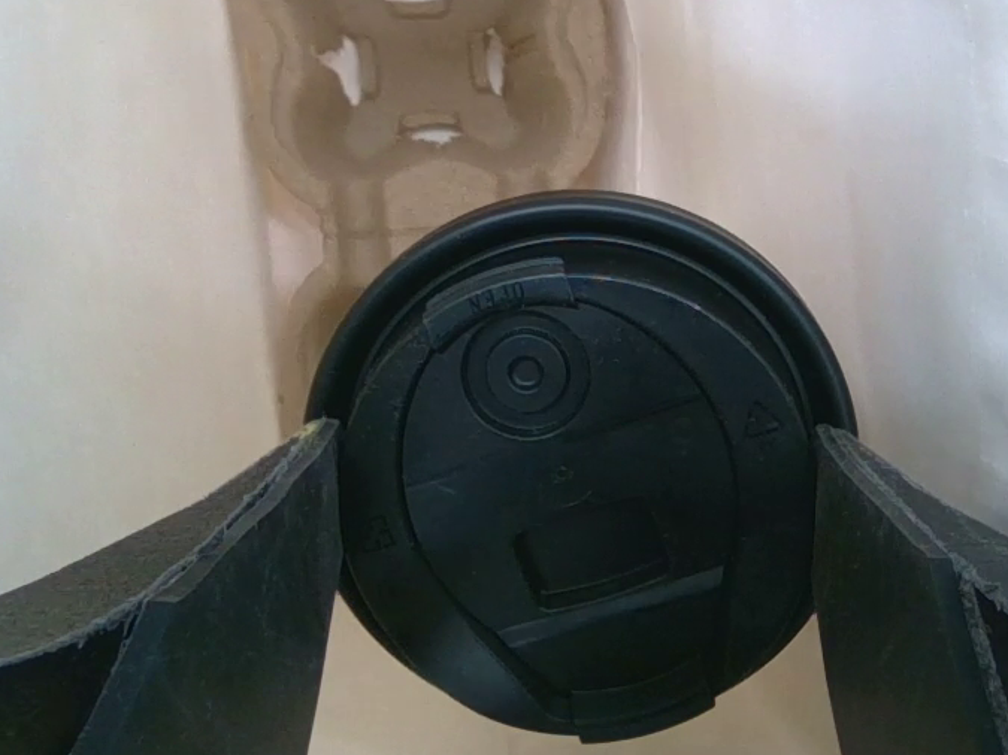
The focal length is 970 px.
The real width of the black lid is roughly 0.075 metres.
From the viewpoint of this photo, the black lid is 0.138 metres away.
